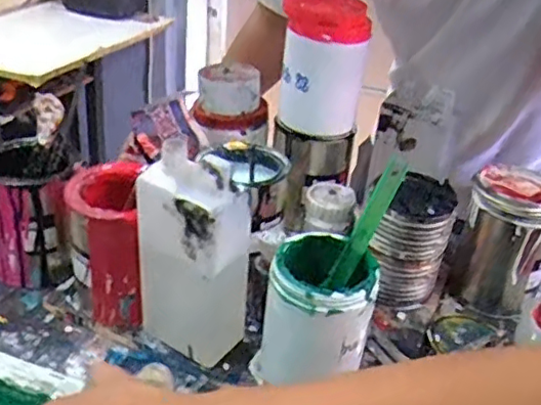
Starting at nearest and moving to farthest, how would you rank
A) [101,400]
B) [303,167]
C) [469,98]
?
[101,400], [303,167], [469,98]

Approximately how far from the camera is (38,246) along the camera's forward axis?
2.408ft

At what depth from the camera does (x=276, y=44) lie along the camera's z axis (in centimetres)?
94.1

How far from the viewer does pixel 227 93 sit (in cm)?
82.5

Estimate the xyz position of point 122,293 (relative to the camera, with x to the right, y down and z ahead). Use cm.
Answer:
(-15.4, 9.4, 66.9)

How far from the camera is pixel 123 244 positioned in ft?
2.09

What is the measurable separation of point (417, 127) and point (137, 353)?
0.42 m

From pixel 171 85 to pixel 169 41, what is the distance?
0.504ft

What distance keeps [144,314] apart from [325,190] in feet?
0.87

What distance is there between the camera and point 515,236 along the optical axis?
731 millimetres

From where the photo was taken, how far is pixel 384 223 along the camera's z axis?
698 millimetres

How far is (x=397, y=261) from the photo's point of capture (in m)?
0.72

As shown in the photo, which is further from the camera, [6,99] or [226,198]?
[6,99]

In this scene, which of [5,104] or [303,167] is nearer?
[303,167]

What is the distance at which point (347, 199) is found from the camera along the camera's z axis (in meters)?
0.78

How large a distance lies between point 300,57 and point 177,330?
0.35 meters

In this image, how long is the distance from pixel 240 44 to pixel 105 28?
1.28 meters

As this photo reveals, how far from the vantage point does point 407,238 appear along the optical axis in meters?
0.70

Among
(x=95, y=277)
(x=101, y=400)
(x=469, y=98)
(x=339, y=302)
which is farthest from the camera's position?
(x=469, y=98)

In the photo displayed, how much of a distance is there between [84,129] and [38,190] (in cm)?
132.4

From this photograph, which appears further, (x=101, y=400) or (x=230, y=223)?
(x=230, y=223)

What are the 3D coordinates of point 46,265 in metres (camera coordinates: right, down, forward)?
(-0.260, 0.073, 0.751)

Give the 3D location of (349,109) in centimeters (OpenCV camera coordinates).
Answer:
(10.2, -11.9, 80.7)
